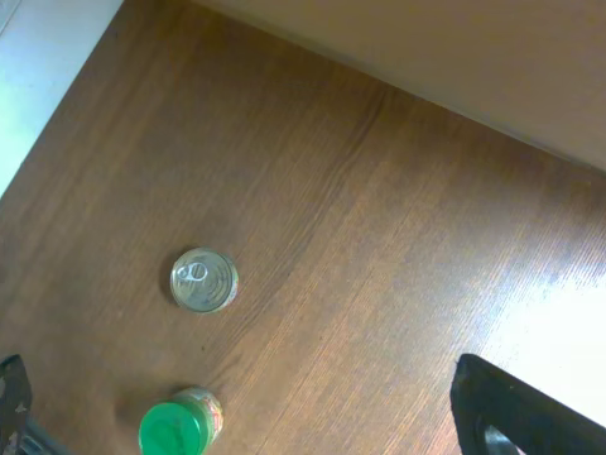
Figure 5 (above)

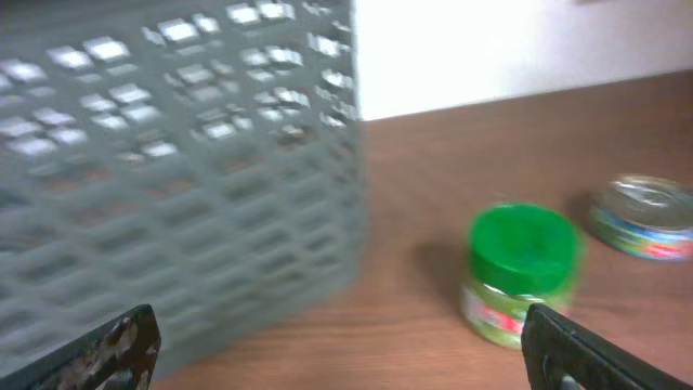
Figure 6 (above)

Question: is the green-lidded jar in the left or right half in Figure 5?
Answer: left

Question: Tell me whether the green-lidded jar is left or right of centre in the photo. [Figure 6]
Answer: right

